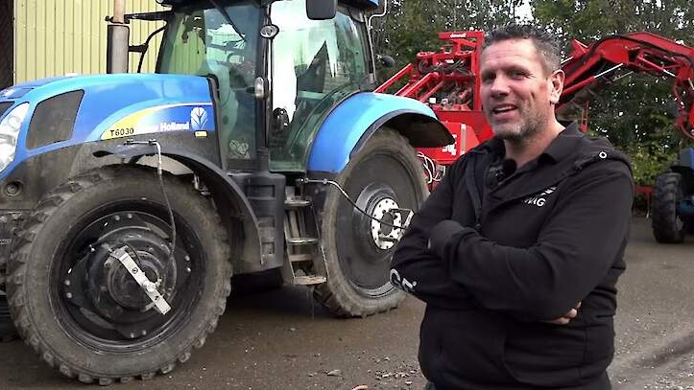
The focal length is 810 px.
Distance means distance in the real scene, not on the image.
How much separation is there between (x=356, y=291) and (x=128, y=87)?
7.11ft

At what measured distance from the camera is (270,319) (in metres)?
5.90

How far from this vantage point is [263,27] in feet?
17.0

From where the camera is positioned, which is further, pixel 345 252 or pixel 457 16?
pixel 457 16

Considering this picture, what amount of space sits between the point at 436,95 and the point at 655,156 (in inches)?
234

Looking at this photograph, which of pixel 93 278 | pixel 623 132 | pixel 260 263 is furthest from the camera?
pixel 623 132

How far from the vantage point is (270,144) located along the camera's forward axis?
5292 millimetres

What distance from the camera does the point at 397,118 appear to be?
6.23 metres

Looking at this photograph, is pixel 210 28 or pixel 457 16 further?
pixel 457 16

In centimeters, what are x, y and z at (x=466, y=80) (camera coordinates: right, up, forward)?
(145, 141, 990)

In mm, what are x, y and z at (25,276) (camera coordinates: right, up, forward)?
(-1606, -407, 4050)

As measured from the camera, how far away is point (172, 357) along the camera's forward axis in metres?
4.50

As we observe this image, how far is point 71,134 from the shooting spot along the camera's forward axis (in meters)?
4.53

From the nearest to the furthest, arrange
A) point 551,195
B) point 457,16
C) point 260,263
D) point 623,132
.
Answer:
point 551,195 → point 260,263 → point 623,132 → point 457,16

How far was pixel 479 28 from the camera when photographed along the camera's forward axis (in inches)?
878

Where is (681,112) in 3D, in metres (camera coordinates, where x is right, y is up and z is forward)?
(4.11, 1.02, 10.01)

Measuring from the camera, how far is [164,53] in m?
5.68

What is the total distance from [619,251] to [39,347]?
10.3 ft

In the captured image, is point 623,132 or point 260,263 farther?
point 623,132

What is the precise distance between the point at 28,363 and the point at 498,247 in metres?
3.69

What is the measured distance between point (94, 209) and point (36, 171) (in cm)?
46

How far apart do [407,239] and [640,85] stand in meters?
14.3

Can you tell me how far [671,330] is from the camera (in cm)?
572
